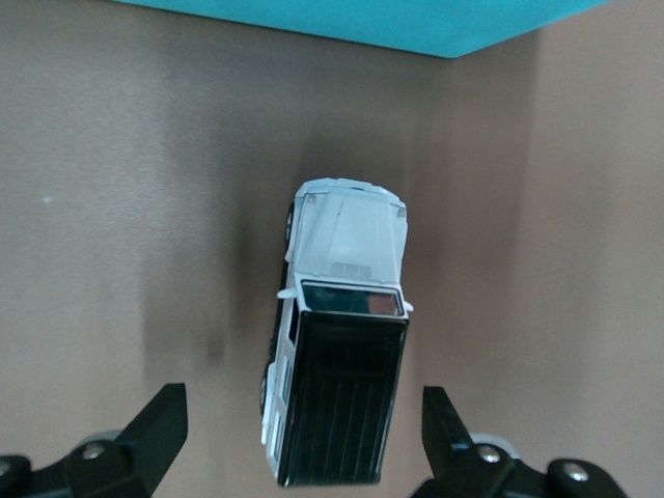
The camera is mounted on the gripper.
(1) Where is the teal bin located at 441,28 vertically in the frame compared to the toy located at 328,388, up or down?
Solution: up
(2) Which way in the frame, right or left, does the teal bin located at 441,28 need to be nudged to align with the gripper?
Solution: left
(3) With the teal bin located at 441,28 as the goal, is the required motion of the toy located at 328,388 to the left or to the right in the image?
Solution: right
